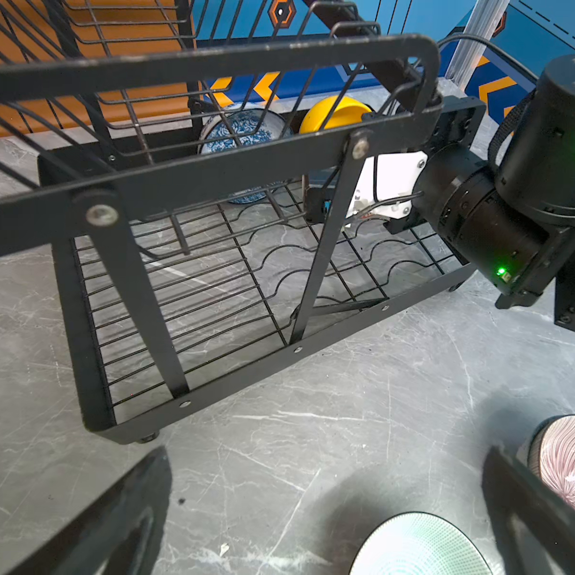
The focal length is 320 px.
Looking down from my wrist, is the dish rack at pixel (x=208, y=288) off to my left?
yes
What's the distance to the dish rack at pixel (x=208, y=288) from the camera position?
It's roughly 35.7 cm from the lens.
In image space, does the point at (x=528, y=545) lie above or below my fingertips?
The point at (x=528, y=545) appears below the fingertips in the 2D image.
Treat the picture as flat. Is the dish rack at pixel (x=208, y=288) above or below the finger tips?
In the picture, the dish rack at pixel (x=208, y=288) is above the finger tips.
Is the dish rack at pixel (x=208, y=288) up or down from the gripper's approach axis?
The gripper should go down.
